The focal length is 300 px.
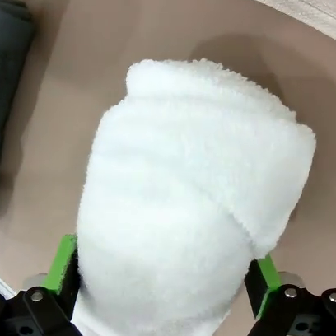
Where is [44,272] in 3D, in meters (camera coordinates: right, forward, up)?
(-0.109, 0.237, -0.092)

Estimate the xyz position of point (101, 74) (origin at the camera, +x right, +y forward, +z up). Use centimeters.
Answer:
(-4.0, 17.0, 5.6)

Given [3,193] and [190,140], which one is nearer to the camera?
[190,140]

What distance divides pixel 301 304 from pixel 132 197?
73mm

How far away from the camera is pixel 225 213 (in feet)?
0.34

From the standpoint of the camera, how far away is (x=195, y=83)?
0.10m

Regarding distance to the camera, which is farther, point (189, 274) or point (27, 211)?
point (27, 211)

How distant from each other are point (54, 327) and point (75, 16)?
17.2cm

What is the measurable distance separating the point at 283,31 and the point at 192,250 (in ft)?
0.36

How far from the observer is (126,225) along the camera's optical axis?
0.11 metres

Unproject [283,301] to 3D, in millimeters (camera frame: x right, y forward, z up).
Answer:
(40, 92, -47)

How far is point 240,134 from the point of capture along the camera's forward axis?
0.330 ft

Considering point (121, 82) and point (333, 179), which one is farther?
point (121, 82)

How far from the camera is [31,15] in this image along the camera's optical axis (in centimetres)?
17.3

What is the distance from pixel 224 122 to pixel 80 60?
115 mm

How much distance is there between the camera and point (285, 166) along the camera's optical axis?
10.4 centimetres

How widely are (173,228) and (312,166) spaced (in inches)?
3.31

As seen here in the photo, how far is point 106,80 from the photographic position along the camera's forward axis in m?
0.17

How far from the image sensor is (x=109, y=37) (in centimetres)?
16.2

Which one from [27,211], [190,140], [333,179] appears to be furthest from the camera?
[27,211]

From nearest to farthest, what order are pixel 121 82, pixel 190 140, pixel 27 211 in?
pixel 190 140, pixel 121 82, pixel 27 211

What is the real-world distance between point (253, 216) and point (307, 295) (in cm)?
3.9

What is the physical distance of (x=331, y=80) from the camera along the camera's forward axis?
12.6 centimetres
